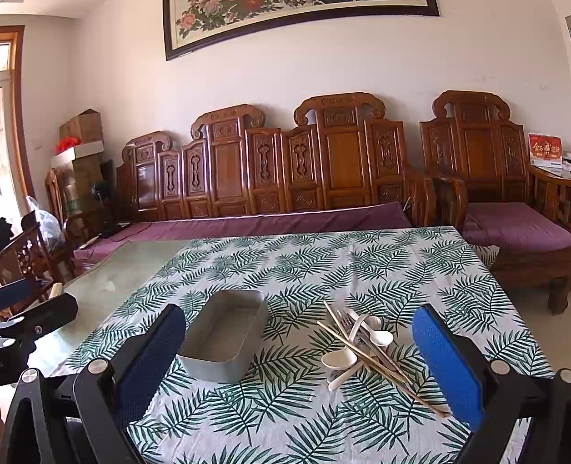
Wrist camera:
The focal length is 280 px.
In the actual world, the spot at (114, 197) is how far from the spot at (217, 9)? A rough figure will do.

The real-world distance between the spot at (114, 197) and the spot at (217, 9) is approximately 1.6 meters.

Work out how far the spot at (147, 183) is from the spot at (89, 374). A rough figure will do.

The distance separating the spot at (147, 183) and the spot at (89, 374) is roughly 2.1 meters.

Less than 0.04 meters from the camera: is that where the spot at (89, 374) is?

no

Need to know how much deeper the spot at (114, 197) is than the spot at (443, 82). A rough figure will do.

Relative to the camera, the spot at (114, 197) is deeper than the spot at (443, 82) by 0.7 meters.

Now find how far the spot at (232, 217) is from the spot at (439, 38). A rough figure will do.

The direct distance between the spot at (439, 38) and the spot at (232, 217) works out to 1.7 meters.

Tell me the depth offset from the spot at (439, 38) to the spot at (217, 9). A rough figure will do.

The offset in depth of the spot at (217, 9) relative to the spot at (439, 38) is 0.2 meters.

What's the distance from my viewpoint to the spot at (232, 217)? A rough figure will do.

From the viewpoint of this photo, the spot at (232, 217) is 1.7 meters away.

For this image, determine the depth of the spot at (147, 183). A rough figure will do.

Relative to the camera, the spot at (147, 183) sits at a depth of 1.9 meters.

